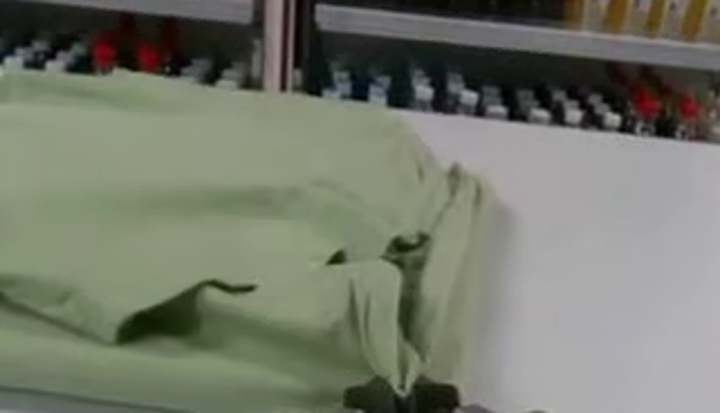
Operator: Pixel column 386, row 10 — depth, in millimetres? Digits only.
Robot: 1253
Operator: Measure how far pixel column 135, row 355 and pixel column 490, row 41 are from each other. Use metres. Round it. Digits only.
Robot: 1.11
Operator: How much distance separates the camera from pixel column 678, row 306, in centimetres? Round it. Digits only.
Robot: 31
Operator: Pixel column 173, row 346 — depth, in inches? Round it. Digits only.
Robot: 10
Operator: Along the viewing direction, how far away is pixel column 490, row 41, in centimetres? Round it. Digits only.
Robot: 127
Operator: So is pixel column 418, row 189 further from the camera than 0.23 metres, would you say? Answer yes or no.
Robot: yes
